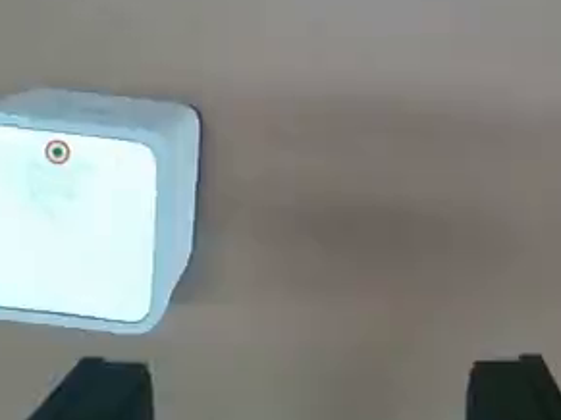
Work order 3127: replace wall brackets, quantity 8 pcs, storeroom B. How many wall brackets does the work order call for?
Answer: The work order calls for 8 pcs.
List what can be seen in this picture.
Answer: pale box-like object, brownish surface, two dark gripper tips
Calculate the distance from the surface at (220, 51) to the white box at pixel (58, 216).
Answer: 0.177m.
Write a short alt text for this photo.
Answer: A pale, rounded box-like object sits on a brownish surface, with two dark gripper tips at the bottom edge.
Say the depth of the white box at pixel (58, 216).
Answer: 0.525m.
Check whether the distance from the camera to the table at pixel (550, 130) exceeds 1.2m. Yes or no?
Answer: No.
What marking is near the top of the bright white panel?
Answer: a small red ring with a dark green center
